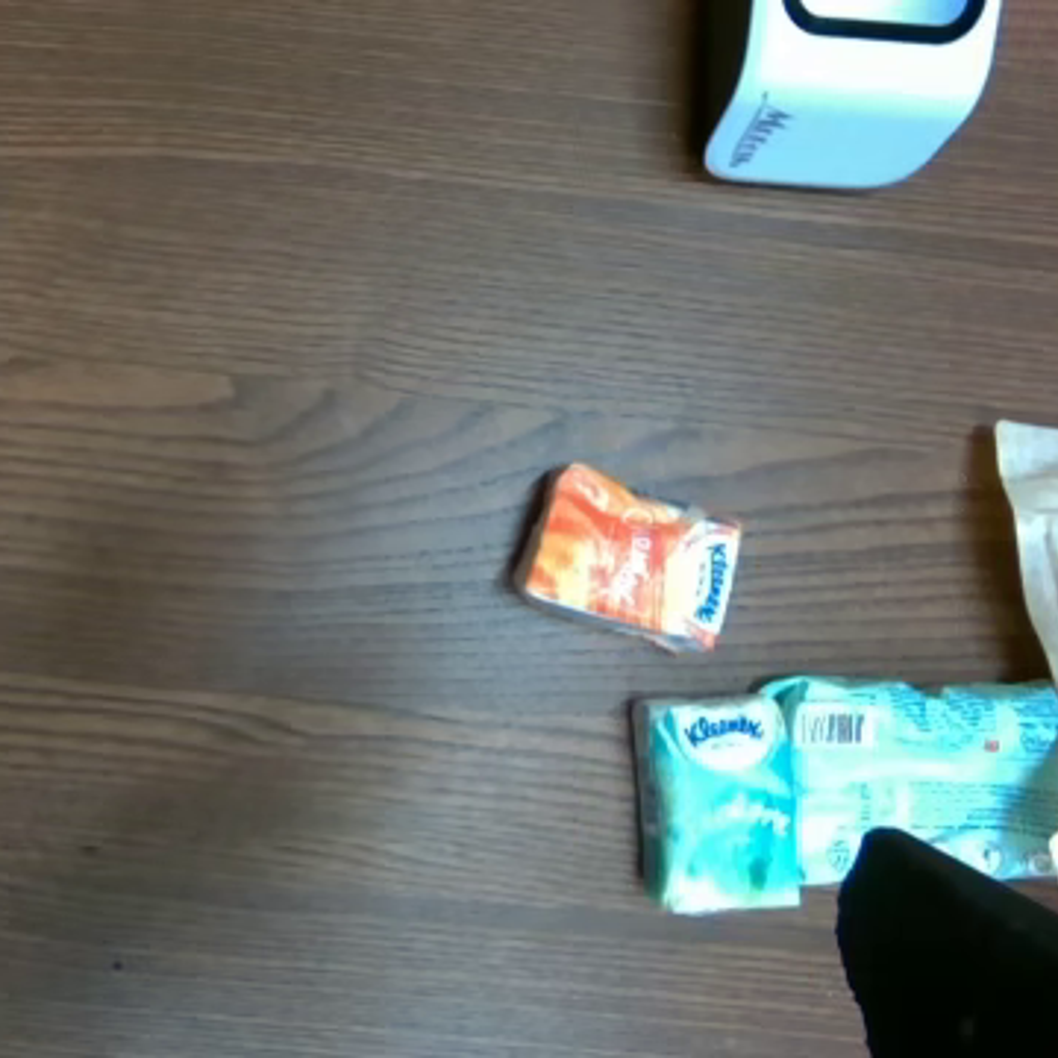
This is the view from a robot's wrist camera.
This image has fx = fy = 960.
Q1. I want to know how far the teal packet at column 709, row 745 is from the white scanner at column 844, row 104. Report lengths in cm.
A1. approx 24 cm

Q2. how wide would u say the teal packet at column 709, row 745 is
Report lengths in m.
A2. It measures about 0.05 m.

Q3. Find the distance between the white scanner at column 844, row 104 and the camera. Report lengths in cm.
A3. Somewhere near 34 cm.

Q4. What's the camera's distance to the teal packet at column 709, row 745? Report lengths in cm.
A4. 35 cm from the camera.

